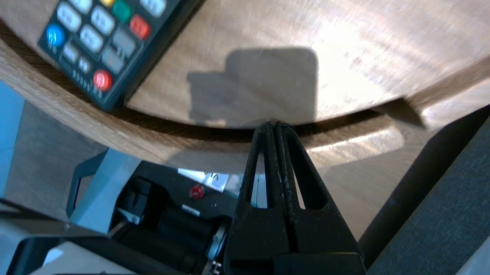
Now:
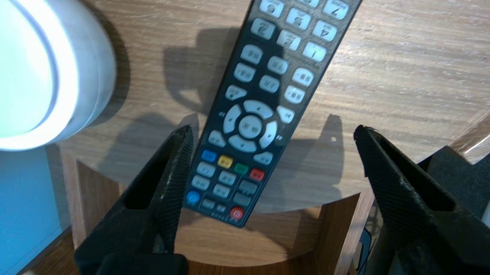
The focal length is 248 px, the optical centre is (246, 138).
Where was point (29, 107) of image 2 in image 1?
out of view
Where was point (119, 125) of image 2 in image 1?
out of view
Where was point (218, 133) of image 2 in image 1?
out of view
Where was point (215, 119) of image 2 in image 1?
out of view
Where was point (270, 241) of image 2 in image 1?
hidden
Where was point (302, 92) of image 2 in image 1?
out of view
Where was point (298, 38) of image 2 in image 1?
out of view
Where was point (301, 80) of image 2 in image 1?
out of view
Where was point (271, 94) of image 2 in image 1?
out of view
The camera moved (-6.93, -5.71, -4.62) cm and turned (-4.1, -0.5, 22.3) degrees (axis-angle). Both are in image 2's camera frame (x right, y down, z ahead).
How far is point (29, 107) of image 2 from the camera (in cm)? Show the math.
Match in image 1: out of view, so can't triangulate
Estimated depth ≈ 10.1 cm
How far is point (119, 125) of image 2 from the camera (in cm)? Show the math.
Match in image 1: out of view, so can't triangulate
Estimated depth ≈ 15.8 cm
